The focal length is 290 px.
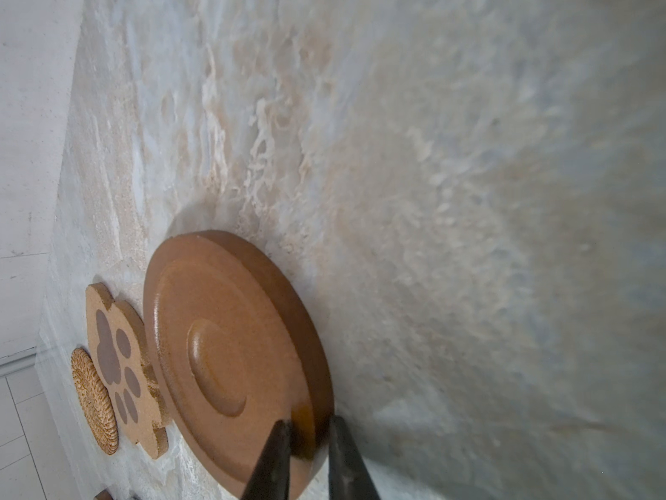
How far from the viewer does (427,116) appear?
6.7cm

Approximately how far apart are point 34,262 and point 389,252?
1.543 ft

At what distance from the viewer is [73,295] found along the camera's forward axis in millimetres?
249

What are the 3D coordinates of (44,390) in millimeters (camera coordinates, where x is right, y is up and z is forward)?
(-572, -257, 492)

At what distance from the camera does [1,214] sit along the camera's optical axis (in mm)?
252

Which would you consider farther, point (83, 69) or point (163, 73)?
point (83, 69)

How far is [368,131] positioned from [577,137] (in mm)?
39

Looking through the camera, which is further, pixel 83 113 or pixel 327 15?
pixel 83 113

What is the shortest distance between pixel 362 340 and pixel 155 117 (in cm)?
12.5

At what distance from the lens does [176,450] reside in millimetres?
173

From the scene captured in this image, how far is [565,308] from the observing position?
0.058 metres

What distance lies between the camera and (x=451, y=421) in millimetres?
72

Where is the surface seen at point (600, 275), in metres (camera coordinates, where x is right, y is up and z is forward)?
(0.046, -0.004, 0.056)

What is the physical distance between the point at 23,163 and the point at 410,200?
1.080 ft

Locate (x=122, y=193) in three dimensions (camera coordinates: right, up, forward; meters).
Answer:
(-0.120, 0.030, 0.155)

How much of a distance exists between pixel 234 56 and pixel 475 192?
0.083 m

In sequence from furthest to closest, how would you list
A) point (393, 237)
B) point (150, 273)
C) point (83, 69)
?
point (83, 69) → point (150, 273) → point (393, 237)

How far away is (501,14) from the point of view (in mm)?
59

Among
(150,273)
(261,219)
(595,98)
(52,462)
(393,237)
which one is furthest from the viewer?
(52,462)

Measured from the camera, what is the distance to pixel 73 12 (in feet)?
0.569

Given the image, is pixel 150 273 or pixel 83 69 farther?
pixel 83 69

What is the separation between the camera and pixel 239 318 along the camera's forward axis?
0.317ft

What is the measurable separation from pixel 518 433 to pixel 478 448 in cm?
1.0
